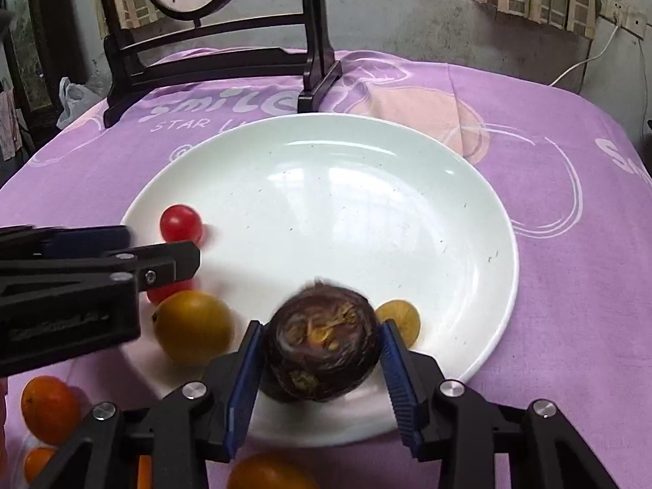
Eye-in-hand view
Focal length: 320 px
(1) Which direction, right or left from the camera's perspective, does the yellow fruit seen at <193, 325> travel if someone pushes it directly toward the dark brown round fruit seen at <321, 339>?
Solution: right
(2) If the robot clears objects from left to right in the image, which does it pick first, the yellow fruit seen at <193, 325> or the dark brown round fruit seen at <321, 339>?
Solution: the yellow fruit
